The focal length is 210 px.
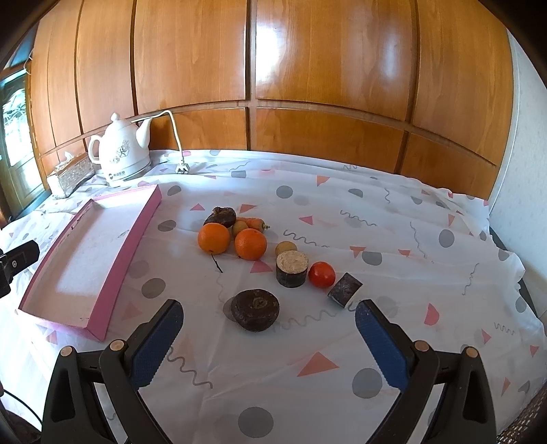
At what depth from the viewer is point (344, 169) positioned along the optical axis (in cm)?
46.0

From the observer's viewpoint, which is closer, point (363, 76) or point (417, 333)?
point (417, 333)

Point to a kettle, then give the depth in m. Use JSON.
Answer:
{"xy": [120, 150], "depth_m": 0.398}

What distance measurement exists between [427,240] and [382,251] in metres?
0.100

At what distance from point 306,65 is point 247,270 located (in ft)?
1.451

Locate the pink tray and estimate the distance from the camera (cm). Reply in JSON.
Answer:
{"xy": [135, 236], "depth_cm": 25.4}

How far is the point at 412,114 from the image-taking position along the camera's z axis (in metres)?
0.348

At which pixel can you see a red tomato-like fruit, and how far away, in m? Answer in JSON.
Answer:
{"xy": [321, 274], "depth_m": 0.217}

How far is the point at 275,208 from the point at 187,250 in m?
0.160

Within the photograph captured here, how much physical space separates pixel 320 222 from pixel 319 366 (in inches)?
8.71

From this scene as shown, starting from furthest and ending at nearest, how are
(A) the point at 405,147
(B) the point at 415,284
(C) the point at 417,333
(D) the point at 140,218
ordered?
(A) the point at 405,147 → (D) the point at 140,218 → (B) the point at 415,284 → (C) the point at 417,333

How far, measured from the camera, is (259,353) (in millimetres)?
165

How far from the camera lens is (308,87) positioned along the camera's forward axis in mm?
376

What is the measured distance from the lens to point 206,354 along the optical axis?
16.0 centimetres

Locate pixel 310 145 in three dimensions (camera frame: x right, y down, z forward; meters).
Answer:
(0.100, -0.223, 0.466)

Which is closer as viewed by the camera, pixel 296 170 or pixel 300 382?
pixel 300 382

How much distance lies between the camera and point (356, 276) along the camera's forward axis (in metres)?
0.238

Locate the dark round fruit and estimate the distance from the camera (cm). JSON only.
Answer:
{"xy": [255, 309], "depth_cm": 17.9}

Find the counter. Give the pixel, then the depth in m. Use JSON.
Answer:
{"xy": [342, 212], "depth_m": 0.351}

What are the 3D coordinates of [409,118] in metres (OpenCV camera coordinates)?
(0.335, -0.285, 0.356)

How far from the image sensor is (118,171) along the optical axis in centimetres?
42.5

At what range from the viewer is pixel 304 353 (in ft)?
0.542
